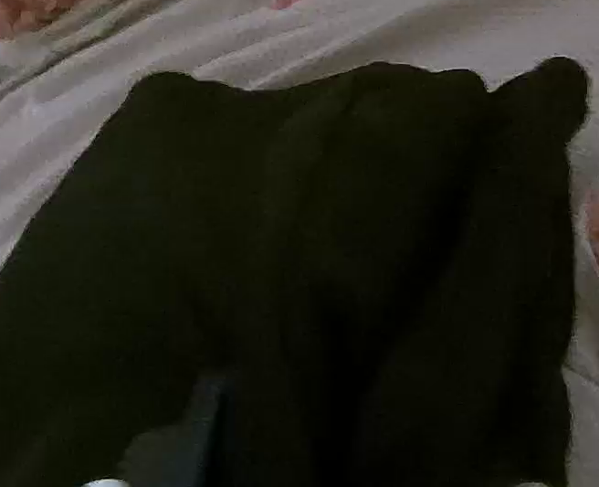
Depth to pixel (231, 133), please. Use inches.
8.0
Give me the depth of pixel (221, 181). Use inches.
7.1
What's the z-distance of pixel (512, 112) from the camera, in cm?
15.7
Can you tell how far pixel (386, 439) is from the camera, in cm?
10.7
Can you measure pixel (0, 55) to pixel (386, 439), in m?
0.702
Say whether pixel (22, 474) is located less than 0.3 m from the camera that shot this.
Yes
